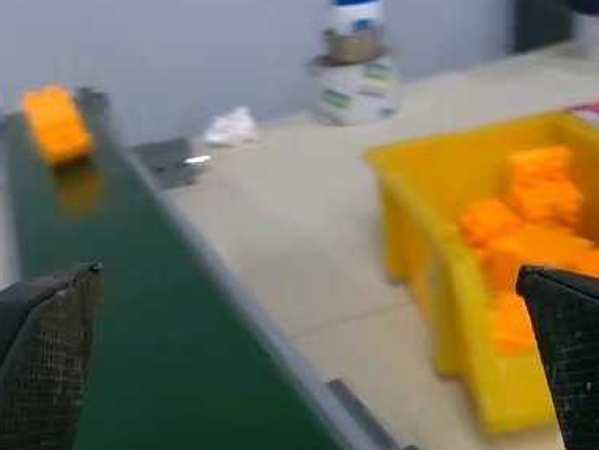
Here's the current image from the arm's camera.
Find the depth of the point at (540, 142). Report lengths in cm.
I'd say 37.2 cm.
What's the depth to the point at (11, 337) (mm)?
About 69 mm.
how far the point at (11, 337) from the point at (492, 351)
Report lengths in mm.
Looks like 205 mm.
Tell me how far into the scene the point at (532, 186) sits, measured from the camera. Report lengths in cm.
Around 36.0 cm.
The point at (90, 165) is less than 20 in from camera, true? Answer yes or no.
Yes
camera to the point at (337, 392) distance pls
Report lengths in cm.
Close to 19.7 cm.
